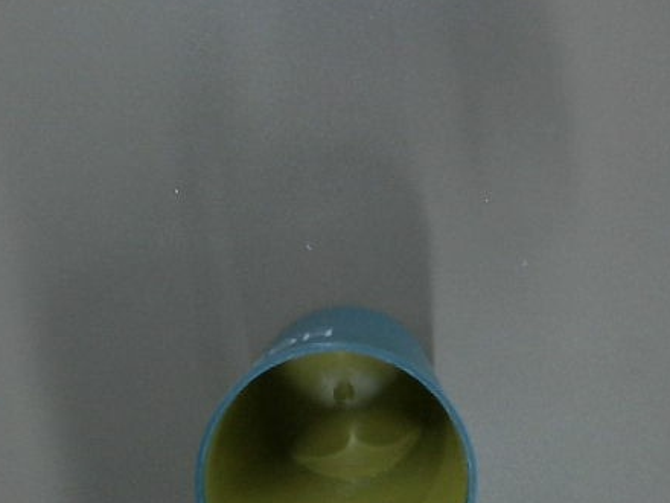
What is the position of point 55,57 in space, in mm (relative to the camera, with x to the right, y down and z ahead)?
(-121, -84, 301)

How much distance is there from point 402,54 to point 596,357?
0.151 m

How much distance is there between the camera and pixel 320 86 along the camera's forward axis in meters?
0.296

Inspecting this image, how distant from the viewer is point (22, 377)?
12.29 inches

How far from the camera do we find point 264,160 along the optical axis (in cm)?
30.0

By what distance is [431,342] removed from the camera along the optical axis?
11.89 inches

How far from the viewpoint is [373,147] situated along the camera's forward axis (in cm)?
29.7

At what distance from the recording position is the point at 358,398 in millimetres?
304

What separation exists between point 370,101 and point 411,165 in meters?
0.032

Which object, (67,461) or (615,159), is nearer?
(615,159)

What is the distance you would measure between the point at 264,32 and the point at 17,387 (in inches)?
7.48

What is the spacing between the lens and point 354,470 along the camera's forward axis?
12.00 inches

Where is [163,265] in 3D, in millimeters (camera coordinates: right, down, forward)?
(-74, 6, 305)

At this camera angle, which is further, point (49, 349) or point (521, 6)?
point (49, 349)

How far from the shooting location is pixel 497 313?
0.300 m

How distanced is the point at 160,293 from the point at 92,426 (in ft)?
0.219

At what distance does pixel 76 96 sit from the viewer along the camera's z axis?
0.990 feet

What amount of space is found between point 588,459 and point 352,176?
155 millimetres

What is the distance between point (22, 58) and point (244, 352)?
0.161 m

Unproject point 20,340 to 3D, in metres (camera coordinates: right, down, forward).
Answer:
(-0.139, 0.039, 0.311)
